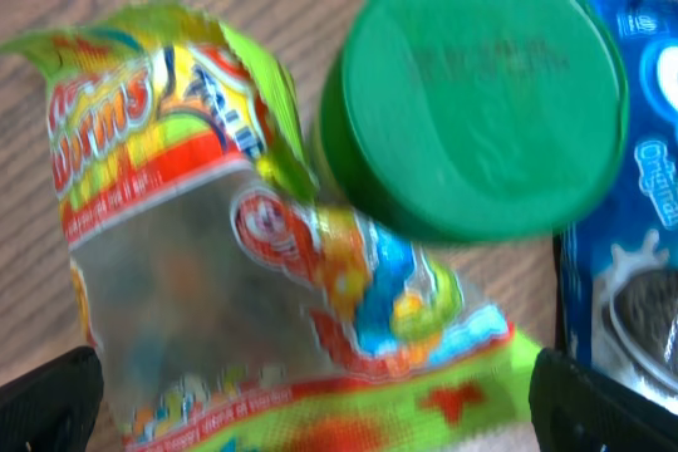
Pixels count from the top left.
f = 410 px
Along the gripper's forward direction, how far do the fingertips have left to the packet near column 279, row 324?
15 millimeters more.

